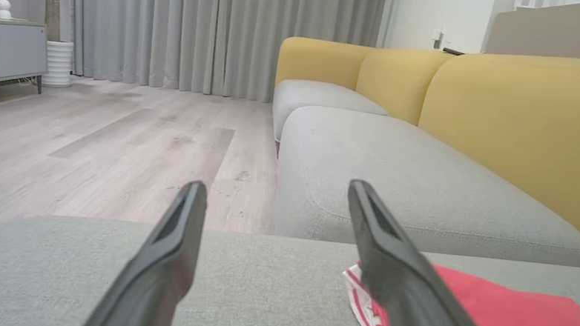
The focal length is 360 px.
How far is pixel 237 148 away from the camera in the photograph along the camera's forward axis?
2.01 meters

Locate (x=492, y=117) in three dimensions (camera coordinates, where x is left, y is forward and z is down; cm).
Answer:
(-62.5, 113.7, -14.1)

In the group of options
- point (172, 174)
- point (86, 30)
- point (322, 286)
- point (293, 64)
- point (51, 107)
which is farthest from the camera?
point (86, 30)

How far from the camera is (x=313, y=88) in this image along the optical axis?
7.348ft

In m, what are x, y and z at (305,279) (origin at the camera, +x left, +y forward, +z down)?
(-0.014, 0.348, 0.112)

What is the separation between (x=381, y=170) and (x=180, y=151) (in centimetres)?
127.2

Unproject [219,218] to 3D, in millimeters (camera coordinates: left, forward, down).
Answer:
(236, 1206, 187)

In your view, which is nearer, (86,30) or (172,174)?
(172,174)

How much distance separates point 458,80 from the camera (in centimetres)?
139.1

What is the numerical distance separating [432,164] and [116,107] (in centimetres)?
227.4

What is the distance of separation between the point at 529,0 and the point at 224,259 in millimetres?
1933

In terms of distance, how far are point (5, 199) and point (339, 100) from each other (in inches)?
58.62

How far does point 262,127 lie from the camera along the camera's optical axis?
255.5 centimetres

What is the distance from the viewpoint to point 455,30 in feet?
6.79

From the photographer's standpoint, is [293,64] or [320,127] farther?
[293,64]

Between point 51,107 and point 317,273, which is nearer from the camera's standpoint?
point 317,273

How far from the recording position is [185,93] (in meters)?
3.47

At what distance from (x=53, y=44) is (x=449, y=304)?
327.3cm

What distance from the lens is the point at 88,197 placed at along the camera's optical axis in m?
1.20

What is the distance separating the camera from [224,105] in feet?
10.38

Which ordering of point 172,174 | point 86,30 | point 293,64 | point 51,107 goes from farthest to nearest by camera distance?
point 86,30 > point 293,64 > point 51,107 > point 172,174

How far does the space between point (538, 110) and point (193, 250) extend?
1107mm

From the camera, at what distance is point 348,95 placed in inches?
87.76
